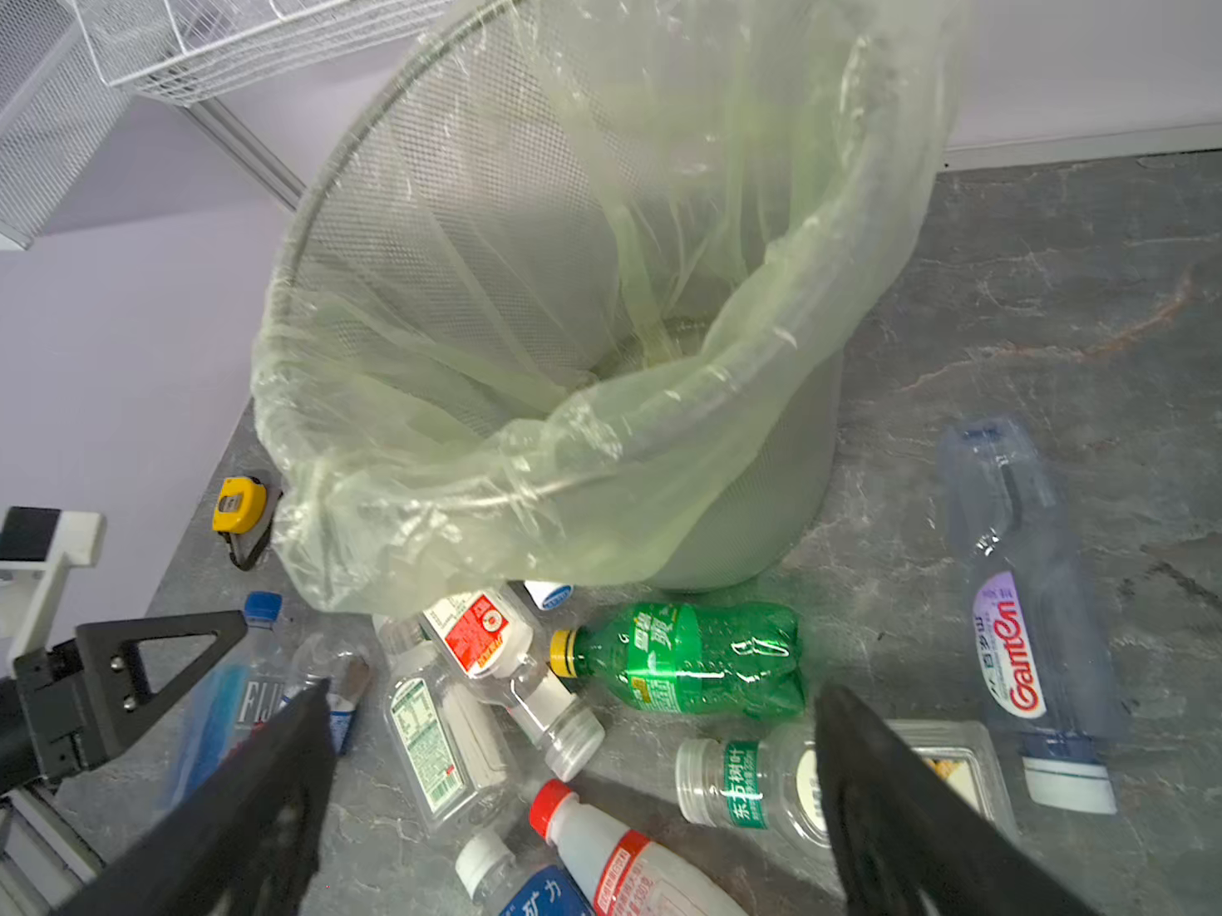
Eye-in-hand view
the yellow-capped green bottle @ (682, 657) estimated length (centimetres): 15.8
